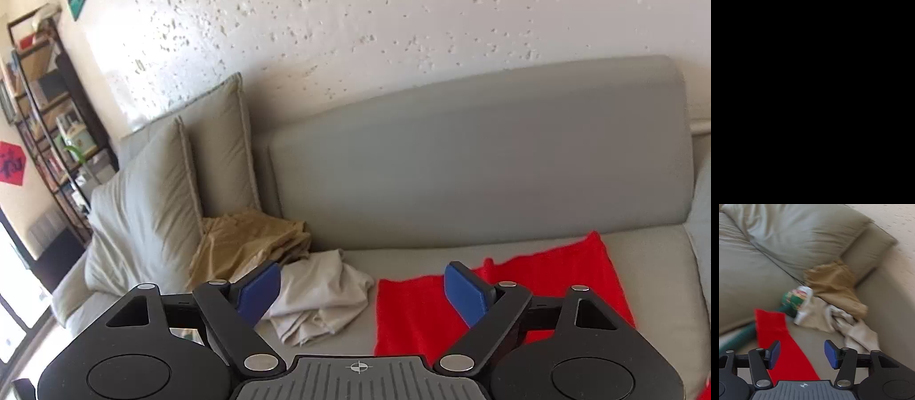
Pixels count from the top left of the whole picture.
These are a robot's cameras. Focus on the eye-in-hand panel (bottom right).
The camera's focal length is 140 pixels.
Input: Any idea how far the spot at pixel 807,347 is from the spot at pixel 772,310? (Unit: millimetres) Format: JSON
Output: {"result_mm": 139}
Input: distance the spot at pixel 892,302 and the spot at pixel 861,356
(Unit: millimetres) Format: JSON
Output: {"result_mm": 587}
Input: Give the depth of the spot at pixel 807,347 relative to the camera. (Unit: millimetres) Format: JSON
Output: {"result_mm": 314}
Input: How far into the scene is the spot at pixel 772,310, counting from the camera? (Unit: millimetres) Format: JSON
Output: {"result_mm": 359}
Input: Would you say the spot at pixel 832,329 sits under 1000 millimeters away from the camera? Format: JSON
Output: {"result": true}
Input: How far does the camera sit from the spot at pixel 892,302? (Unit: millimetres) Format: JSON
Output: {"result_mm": 582}
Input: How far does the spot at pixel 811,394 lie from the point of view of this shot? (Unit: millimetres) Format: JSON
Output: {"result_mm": 49}
